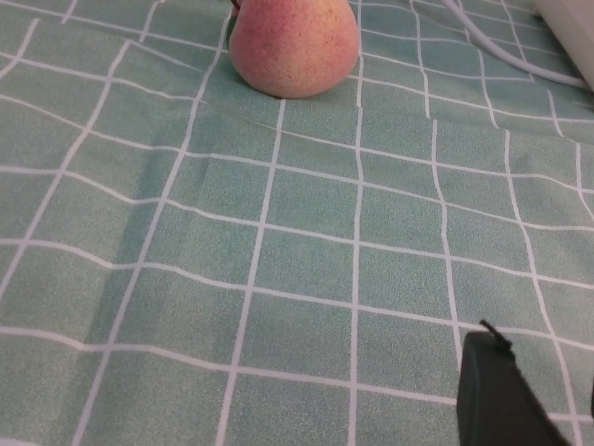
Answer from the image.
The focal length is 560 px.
1. Camera distance of the spot at (x=198, y=233)?
25.0 cm.
2. What's the camera's distance to the spot at (x=19, y=251)?
22.1 cm.
3. Which sits closer to the camera, the spot at (x=127, y=147) or the spot at (x=96, y=228), in this frame?
The spot at (x=96, y=228).
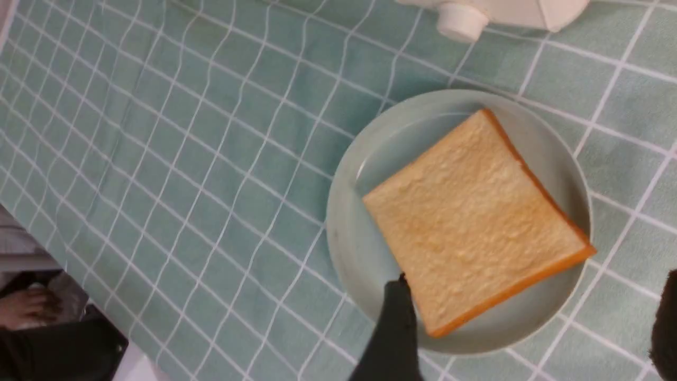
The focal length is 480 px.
4. Camera distance of the spot at (x=488, y=265)?
29.7 cm.
5. What's the camera's distance to the spot at (x=555, y=90)?
32.1 cm.
6. Which sits closer to the camera, the spot at (x=416, y=153) or the spot at (x=651, y=304), in this frame?
The spot at (x=651, y=304).
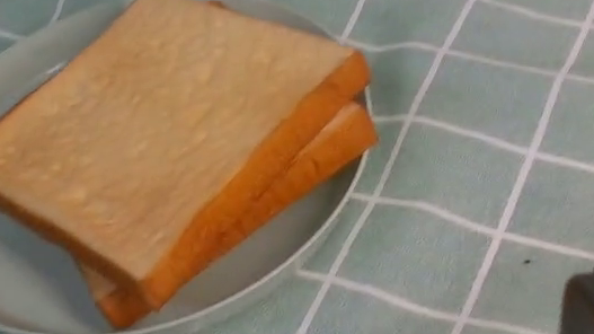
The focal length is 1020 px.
7. Camera distance of the spot at (x=299, y=193)?
37.9 cm.
8. What's the camera's distance to the spot at (x=448, y=244)?
37.5 cm.
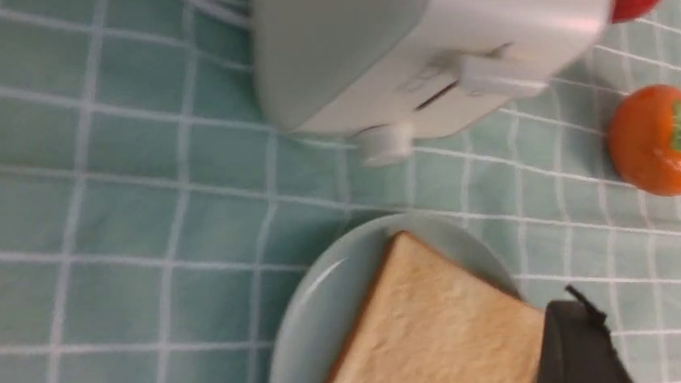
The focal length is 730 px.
9. Camera distance of the spot at (x=15, y=220)?
34.2 cm.
10. What's the camera's distance to the spot at (x=153, y=315)?
36.7 cm.
